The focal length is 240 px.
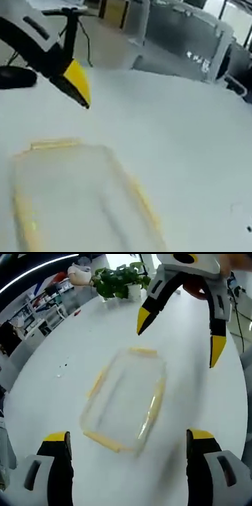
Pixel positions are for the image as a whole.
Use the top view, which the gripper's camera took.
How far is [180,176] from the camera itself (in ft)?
1.249

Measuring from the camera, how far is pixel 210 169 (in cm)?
43.3

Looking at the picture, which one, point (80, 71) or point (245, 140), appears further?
point (245, 140)

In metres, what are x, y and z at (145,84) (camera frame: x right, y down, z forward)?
(0.054, -0.111, 0.636)

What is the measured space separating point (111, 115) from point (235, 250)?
1.028 feet

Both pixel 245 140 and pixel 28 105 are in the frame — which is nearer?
pixel 28 105

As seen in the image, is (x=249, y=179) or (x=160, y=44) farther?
(x=160, y=44)

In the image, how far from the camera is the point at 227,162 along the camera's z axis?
1.583ft

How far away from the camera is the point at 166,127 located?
19.22 inches

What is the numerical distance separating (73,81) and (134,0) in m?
4.774

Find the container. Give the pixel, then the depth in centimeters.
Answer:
(89, 242), 23.7 centimeters

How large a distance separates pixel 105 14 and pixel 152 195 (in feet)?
16.291

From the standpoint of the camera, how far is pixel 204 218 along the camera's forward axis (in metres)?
0.329

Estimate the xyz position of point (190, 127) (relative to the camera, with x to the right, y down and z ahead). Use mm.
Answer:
(146, -3, 531)

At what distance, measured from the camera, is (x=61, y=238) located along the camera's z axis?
227mm

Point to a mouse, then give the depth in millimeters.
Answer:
[11, 76], 432 millimeters

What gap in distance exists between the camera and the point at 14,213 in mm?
230

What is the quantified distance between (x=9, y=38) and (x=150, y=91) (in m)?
0.463

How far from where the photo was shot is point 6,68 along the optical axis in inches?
17.20
